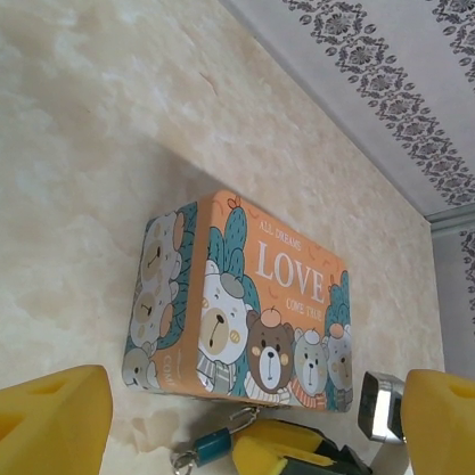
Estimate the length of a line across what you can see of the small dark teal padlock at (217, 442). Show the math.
True size: about 7.5 cm
Endpoints: (174, 473), (256, 415)
Size in pixels = sqrt((256 - 174)^2 + (473 - 415)^2) = 100 px
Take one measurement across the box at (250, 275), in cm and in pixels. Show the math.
True size: about 12.9 cm
Endpoints: (235, 399), (259, 209)
Size in pixels = sqrt((259 - 235)^2 + (399 - 209)^2) = 192 px
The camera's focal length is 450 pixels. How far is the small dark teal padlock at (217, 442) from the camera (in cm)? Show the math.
Depth = focal length * true size / size in pixels = 450 * 7.5 / 100 = 33.8 cm
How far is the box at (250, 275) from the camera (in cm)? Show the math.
Depth = focal length * true size / size in pixels = 450 * 12.9 / 192 = 30.2 cm
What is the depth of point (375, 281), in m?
0.618
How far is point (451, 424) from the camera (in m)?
0.073
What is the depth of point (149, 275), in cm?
30.8
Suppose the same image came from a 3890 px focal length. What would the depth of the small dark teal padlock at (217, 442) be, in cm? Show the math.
Depth = focal length * true size / size in pixels = 3890 * 7.5 / 100 = 291.8 cm
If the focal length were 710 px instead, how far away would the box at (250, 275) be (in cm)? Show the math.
Depth = focal length * true size / size in pixels = 710 * 12.9 / 192 = 47.7 cm
